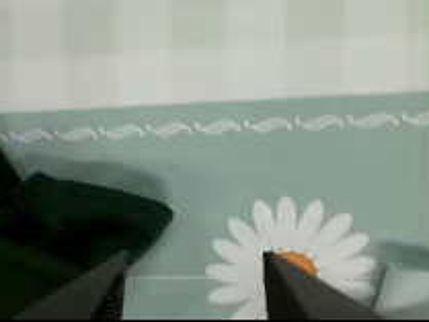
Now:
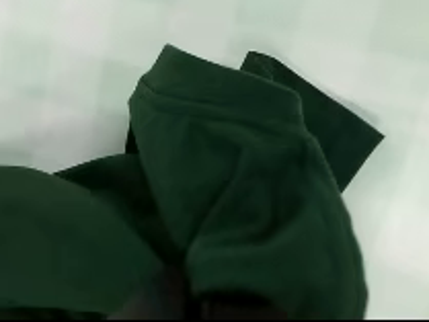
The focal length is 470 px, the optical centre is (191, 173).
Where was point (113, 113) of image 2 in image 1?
out of view
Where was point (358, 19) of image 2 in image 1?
out of view
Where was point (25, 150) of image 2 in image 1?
out of view
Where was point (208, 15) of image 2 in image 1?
out of view
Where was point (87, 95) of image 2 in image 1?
out of view
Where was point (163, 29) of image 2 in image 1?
out of view
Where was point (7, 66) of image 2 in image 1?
out of view
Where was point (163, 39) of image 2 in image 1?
out of view
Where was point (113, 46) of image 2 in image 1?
out of view
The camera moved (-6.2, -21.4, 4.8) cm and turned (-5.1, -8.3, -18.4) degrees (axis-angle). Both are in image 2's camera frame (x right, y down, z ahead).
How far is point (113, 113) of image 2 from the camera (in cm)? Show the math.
Same point in image 1: out of view, so can't triangulate
Estimated depth ≈ 32.5 cm
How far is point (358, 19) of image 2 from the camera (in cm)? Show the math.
Same point in image 1: out of view, so can't triangulate
Estimated depth ≈ 26.7 cm
